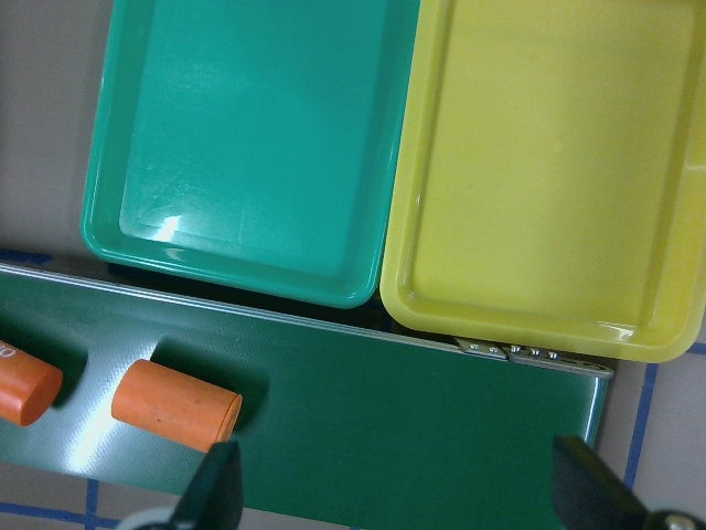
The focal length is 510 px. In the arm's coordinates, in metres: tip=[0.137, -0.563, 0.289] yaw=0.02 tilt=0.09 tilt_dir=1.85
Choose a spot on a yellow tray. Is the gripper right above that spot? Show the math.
Yellow tray: pixel (547, 218)
Where the gripper would land: (379, 334)
Gap right in the image ≈ 0.146 m
Gap up in the image ≈ 0.087 m
Image right, in the arm's axes = (cos(yaw), sin(yaw)) = (cos(0.02), sin(0.02)) = (1.000, 0.020)
Image up, in the arm's axes = (-sin(yaw), cos(yaw)) = (-0.020, 1.000)
Move = gap right × image right + gap up × image up = 0.146 × (1.000, 0.020) + 0.087 × (-0.020, 1.000) = (0.144, 0.090) m
New position = tip + move = (0.137, -0.563) + (0.144, 0.090) = (0.281, -0.473) m
Distance to move = √(0.144² + 0.090²) = 0.170 m
Lined up (within 0.02 m)? 0.170 ≥ 0.02, so no
